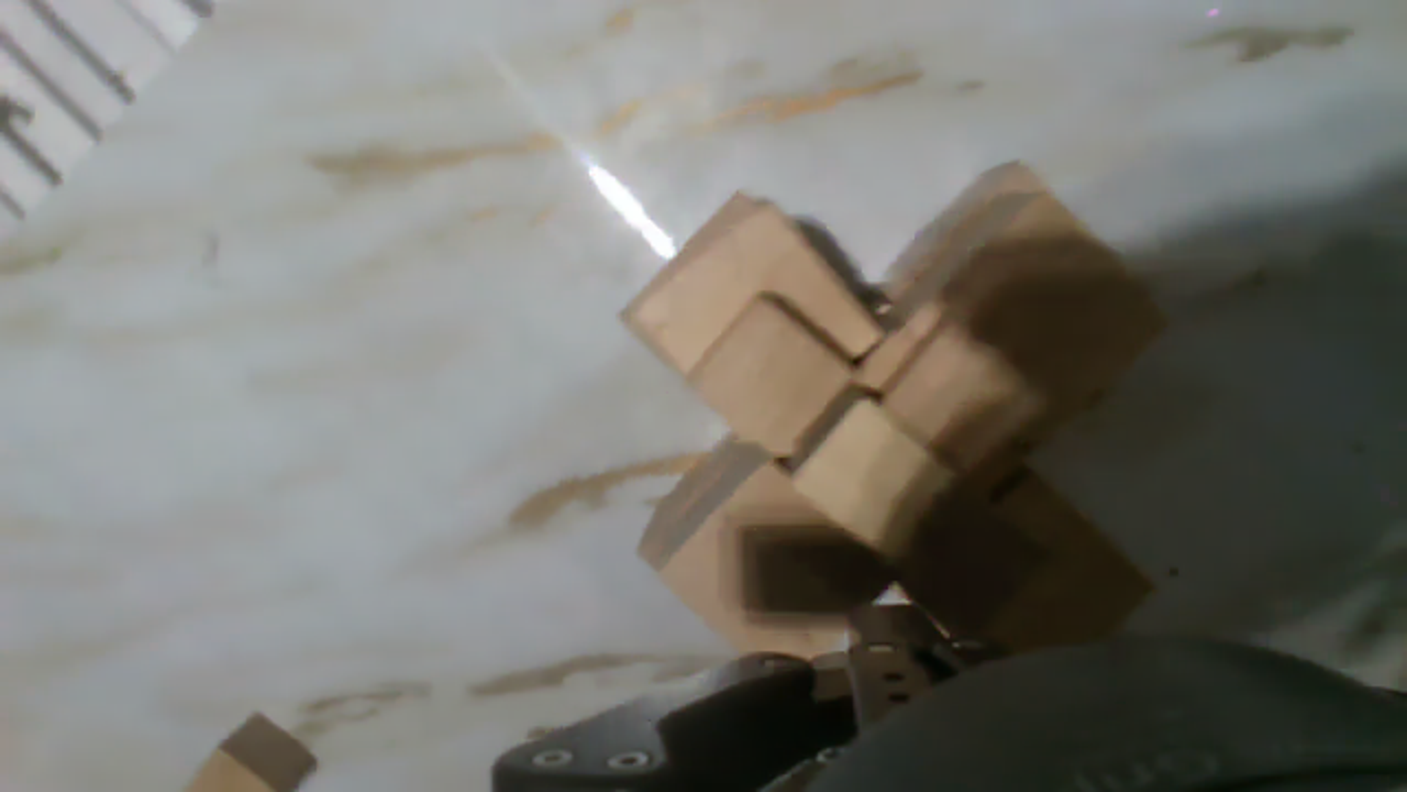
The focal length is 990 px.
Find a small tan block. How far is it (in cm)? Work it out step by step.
Location: (871, 476)
Opposite edges: (826, 437), (919, 518)
Size in pixels = √((919 - 826)² + (518 - 437)²) = 123 px
Actual size ≈ 3.1 cm
Distance from the camera = focal length × actual size / size in pixels = 990 × 3.1 / 123 = 25.0 cm
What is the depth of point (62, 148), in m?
0.385
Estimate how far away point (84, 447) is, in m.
0.400
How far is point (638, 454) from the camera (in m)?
0.388
